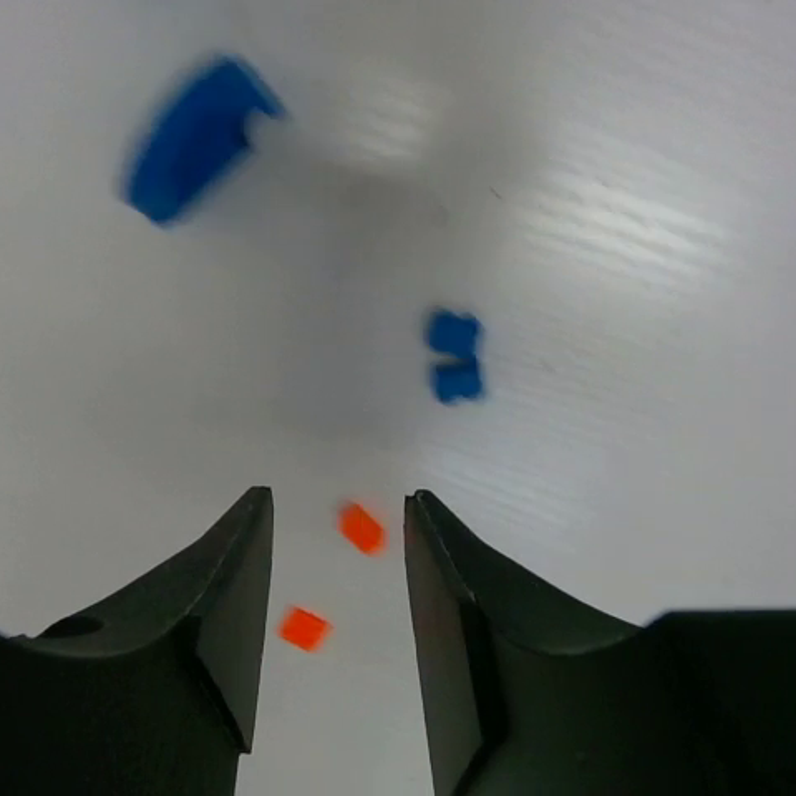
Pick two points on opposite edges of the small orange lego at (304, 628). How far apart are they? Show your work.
Actual size ≈ 1.8 cm
Opposite edges: (285, 618), (323, 639)
Apparent size = √((323 - 285)² + (639 - 618)²) = 43 px
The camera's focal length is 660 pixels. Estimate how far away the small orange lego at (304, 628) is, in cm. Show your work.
Distance from the camera = focal length · actual size / apparent size = 660 · 1.8 / 43 = 27.6 cm
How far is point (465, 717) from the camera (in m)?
0.08
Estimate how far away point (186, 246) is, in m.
0.20
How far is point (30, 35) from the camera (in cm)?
18.3
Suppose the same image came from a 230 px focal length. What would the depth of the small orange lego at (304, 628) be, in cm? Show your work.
Distance from the camera = focal length · actual size / apparent size = 230 · 1.8 / 43 = 9.6 cm
